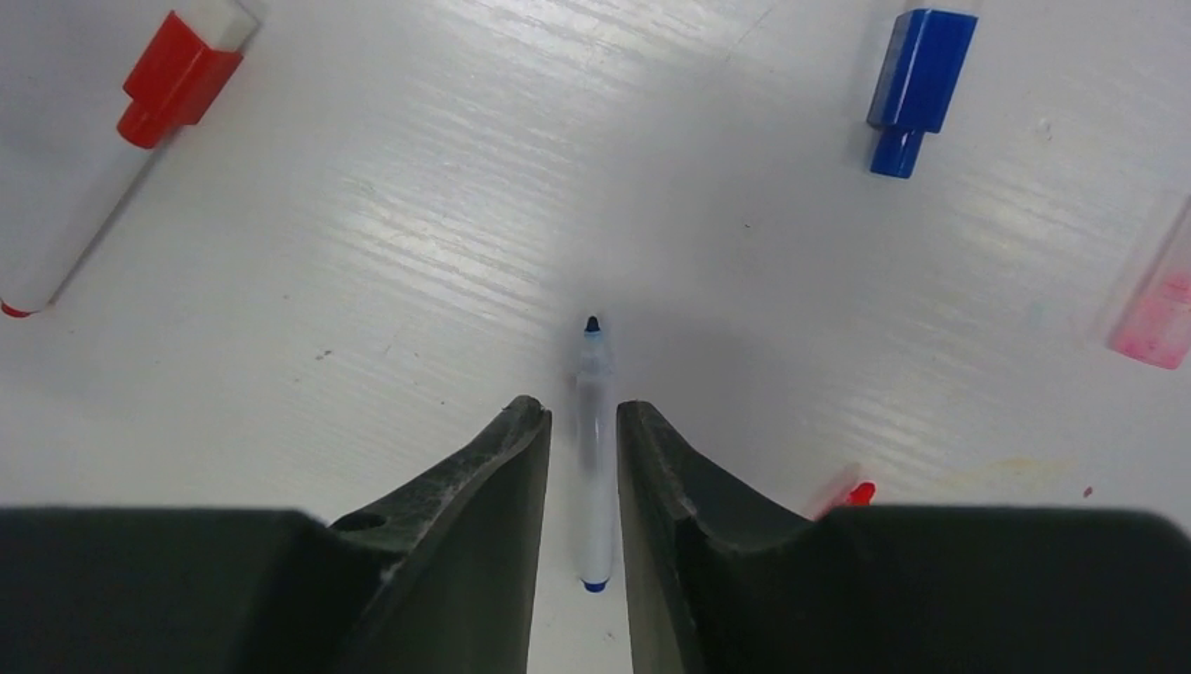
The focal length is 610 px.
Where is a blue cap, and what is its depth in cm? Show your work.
Position in the image: (916, 87)
Edges: (877, 78), (949, 102)
Apparent size = sqrt((949 - 877)^2 + (102 - 78)^2) = 76 px
Real size ≈ 1.5 cm
Depth = focal length * real size / apparent size = 610 * 1.5 / 76 = 12.0 cm
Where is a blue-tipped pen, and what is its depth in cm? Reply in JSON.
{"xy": [596, 464], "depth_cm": 17.5}
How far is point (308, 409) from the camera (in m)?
0.180
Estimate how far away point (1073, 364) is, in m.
0.151
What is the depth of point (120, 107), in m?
0.154
